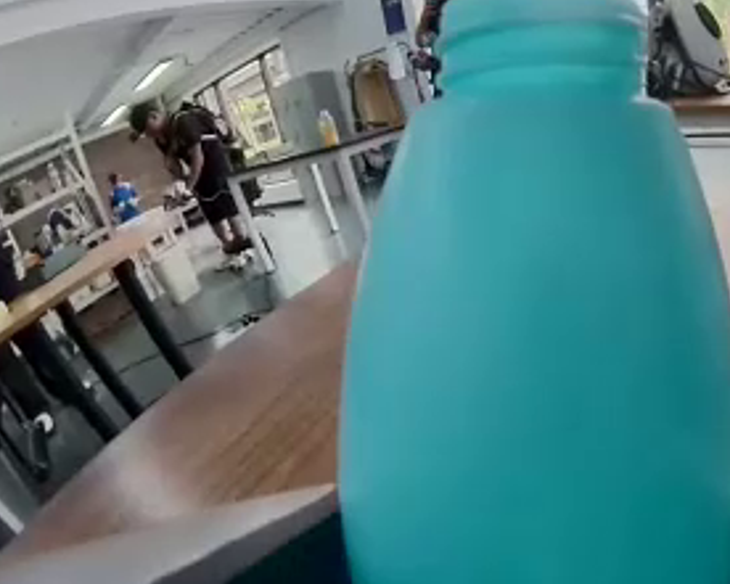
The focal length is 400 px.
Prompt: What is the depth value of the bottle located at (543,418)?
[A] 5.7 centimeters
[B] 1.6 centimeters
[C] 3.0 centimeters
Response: A

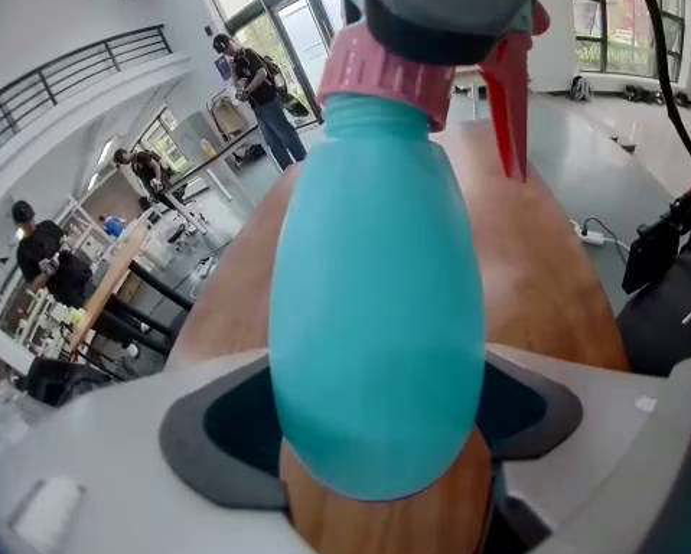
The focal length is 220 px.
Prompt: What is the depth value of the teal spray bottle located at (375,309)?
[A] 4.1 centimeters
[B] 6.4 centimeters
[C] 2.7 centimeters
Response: B

